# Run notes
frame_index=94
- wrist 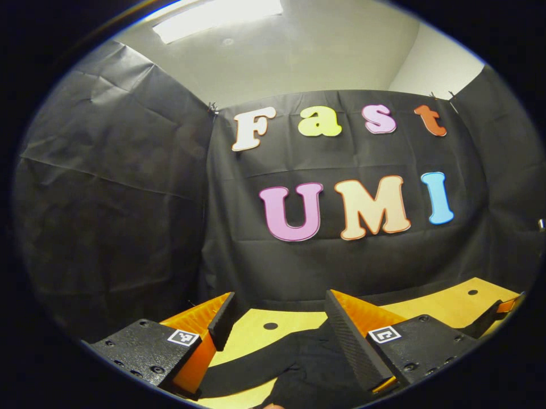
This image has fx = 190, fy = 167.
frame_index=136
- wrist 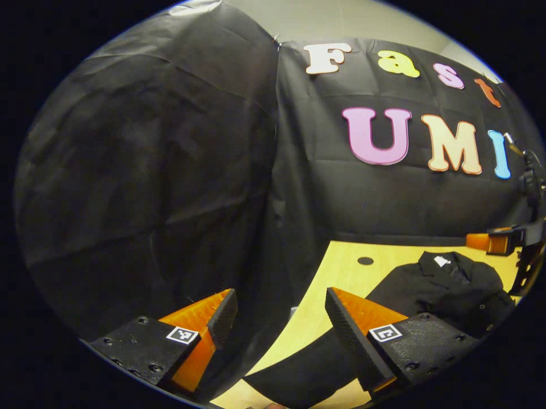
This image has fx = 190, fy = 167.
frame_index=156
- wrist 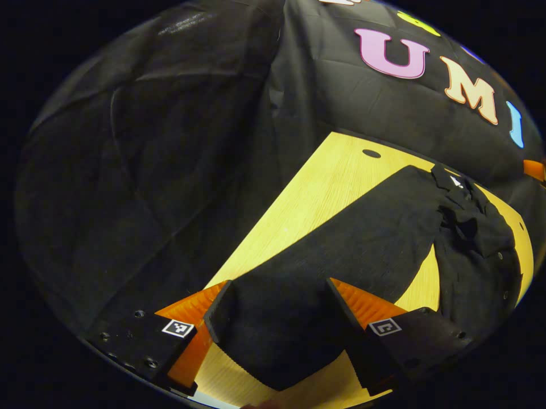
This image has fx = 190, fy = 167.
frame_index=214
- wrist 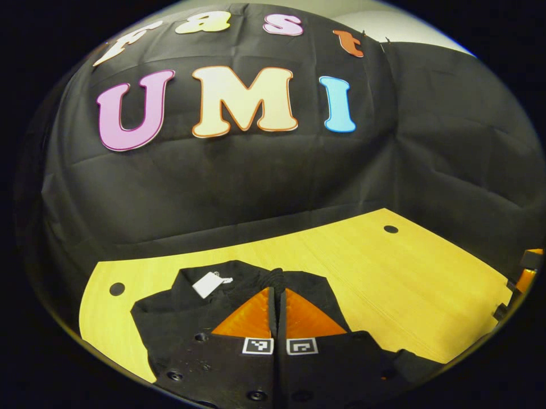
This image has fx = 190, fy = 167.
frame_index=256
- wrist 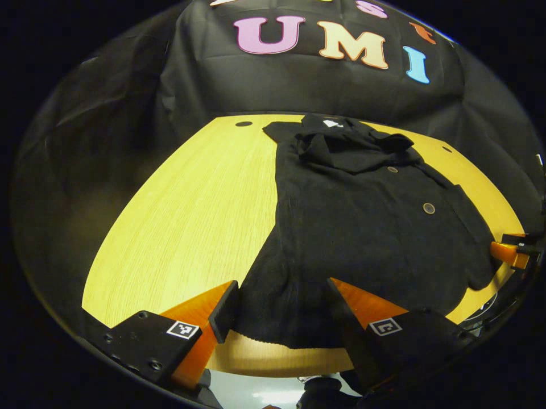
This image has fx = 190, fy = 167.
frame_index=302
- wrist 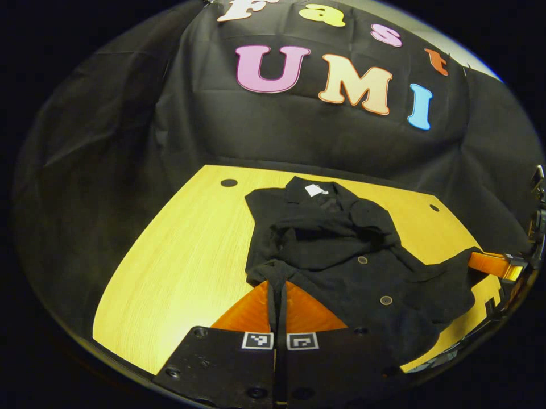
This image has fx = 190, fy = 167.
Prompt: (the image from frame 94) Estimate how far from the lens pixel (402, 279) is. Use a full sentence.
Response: Measured from the camera, pixel (402, 279) is 0.614 m away.

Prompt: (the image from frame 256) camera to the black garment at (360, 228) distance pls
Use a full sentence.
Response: The range from the camera to the black garment at (360, 228) is 0.186 m.

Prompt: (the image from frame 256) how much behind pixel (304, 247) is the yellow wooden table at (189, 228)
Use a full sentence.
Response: How much farther the yellow wooden table at (189, 228) is than pixel (304, 247) from the camera: 0.029 m.

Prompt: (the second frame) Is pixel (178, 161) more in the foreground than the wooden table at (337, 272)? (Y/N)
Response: Y.

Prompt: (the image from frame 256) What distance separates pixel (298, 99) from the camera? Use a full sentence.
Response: Looking through the camera, pixel (298, 99) is about 0.677 m away.

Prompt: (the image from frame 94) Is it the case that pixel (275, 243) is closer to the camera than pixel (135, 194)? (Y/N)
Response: N.

